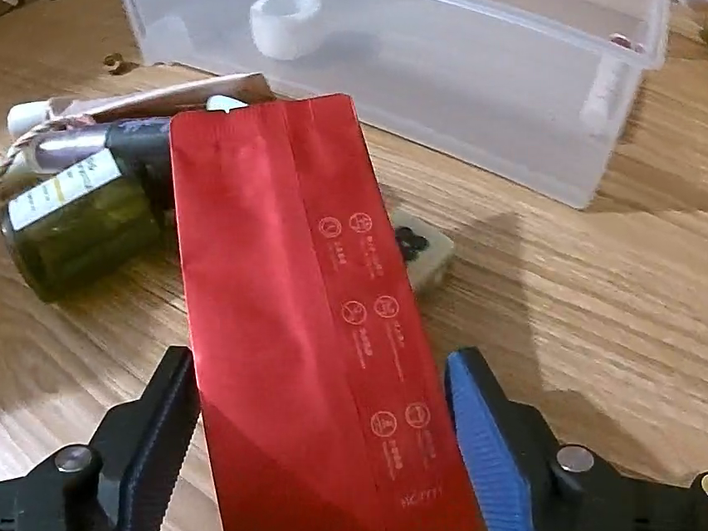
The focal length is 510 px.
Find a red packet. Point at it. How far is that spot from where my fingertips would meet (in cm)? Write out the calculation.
Where the fingertips would meet: pixel (324, 372), depth ~ 12.9 cm
Red packet: pixel (339, 473), depth ~ 9.9 cm
Ahead = object depth - fingertip depth = 9.9 - 12.9 = -3.0 cm
Right of the fingertips ~ 0.3 cm
Down from the fingertips ~ 1.4 cm
Distance = sqrt(ahead**2 + right**2 + down**2) = sqrt((-3.0)**2 + 0.3**2 + 1.4**2) = 3.3 cm
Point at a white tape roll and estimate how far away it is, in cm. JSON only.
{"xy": [285, 20], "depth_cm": 20.5}
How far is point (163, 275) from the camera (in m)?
0.183
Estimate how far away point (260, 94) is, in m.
0.233
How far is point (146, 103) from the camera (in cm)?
22.6
